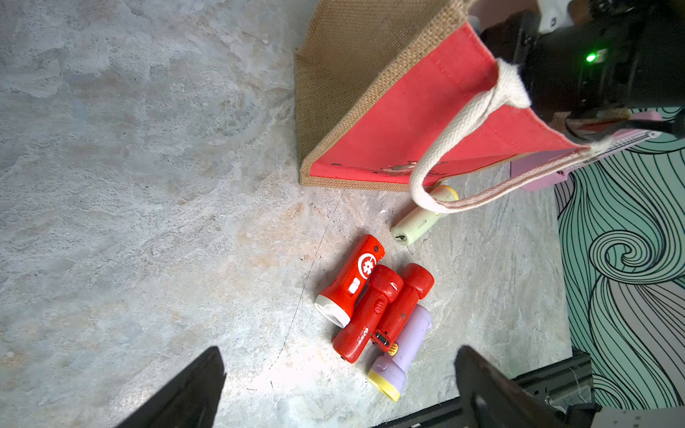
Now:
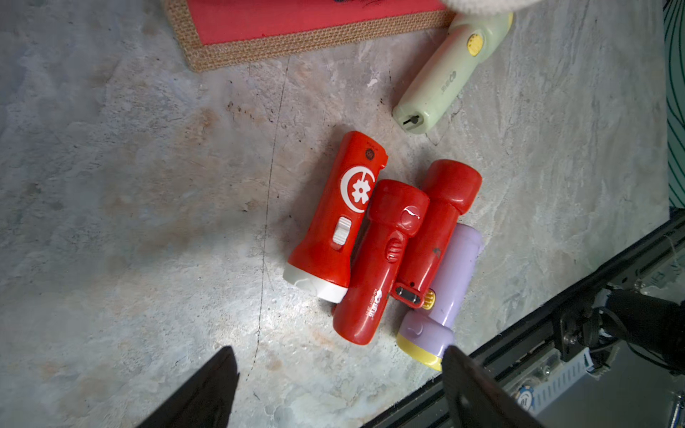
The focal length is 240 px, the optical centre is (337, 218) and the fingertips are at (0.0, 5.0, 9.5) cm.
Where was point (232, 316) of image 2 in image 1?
[276, 320]
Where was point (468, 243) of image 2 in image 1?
[423, 319]
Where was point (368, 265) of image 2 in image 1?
[363, 311]
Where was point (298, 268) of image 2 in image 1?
[327, 297]
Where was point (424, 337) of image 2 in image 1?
[388, 372]
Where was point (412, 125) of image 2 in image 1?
[400, 239]
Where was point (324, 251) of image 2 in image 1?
[342, 292]
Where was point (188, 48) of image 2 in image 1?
[303, 176]
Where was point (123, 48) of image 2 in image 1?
[274, 167]
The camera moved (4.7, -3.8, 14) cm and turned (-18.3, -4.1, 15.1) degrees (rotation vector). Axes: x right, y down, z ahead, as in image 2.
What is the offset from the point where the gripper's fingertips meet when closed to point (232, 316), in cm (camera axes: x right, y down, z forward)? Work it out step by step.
Same point in image 1: (276, 320)
Lens distortion: small
Corrected for the turn = (276, 320) rotated by (18.3, 4.1, -15.1) degrees = (315, 247)
Parallax in x = 315 - 232 = 83 px
Pixels from centre = 315 - 337 = -22 px
Depth = (focal length · move right - pixels from centre · move ahead) / parallax = (240 · 4.7 - (-22) · 14) / 83 = (1128 - (-308)) / 83 = 1436 / 83 = 17.3 cm
Right of the camera ≈ -7.5 cm
Down from the camera ≈ 6.6 cm
Offset = (right, down, depth) - fingertips = (-7.5, 6.6, 17.3) - (0.0, 5.0, 9.5) = (-7.5, 1.6, 7.8) cm
Between the fingers? no
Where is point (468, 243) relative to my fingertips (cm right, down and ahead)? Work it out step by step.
Same point in image 1: (423, 319)
Lens distortion: small, but non-square pixels can throw off triangulation
Depth ≈ 21.6 cm
Right of the camera = (x - centre x) · depth / focal length = (468 - 337) · 21.6 / 240 = 11.8 cm
Down from the camera = (y - centre y) · depth / focal length = (243 - 218) · 21.6 / 240 = 2.2 cm
Offset = (right, down, depth) - fingertips = (11.8, 2.2, 21.6) - (0.0, 5.0, 9.5) = (11.8, -2.8, 12.1) cm
Between the fingers? no
